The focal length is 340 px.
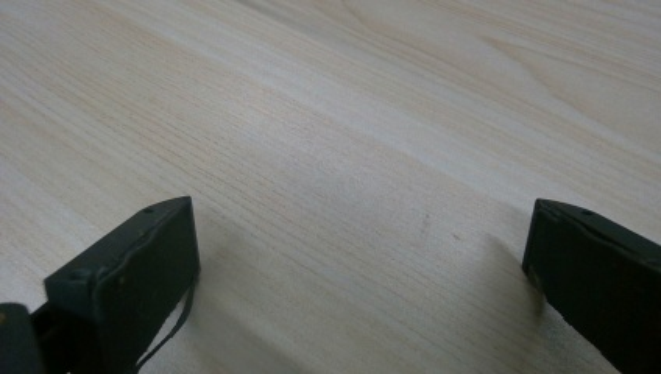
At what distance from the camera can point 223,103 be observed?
4.98 inches

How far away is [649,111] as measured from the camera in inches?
4.87

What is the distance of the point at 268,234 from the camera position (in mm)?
104

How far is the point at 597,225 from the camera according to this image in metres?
0.068

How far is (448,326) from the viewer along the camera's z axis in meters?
0.092

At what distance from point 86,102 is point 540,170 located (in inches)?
6.51

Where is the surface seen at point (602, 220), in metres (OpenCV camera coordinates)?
(0.057, 0.007, 0.071)

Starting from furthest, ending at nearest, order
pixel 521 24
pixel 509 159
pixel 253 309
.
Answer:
pixel 521 24
pixel 509 159
pixel 253 309

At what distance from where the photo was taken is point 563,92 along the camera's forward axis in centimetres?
12.8

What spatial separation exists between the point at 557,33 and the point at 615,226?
11.1cm

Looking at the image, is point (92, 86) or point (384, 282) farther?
point (92, 86)

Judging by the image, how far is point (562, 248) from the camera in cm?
7.4

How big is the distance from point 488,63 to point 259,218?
108 mm

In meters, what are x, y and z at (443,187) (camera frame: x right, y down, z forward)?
(0.037, 0.000, 0.111)

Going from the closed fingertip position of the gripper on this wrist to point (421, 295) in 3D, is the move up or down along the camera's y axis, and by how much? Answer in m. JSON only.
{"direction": "down", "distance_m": 0.024}

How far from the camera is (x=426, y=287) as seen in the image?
0.097m

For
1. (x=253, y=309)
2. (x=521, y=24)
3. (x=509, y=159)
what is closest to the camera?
(x=253, y=309)

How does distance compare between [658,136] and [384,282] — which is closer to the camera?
[384,282]

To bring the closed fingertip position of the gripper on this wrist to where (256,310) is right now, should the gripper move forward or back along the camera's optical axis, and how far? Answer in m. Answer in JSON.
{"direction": "back", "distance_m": 0.018}

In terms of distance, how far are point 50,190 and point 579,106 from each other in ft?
0.617

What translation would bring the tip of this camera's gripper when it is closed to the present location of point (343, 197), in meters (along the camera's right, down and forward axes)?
(-0.004, -0.003, -0.003)

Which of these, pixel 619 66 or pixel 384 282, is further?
pixel 619 66

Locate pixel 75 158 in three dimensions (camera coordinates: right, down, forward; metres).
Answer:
(-0.088, -0.010, 0.116)

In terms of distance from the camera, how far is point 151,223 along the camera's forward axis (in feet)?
0.227

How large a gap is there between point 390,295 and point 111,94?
0.410 ft

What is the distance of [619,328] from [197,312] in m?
0.096

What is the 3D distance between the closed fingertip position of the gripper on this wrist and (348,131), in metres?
0.027
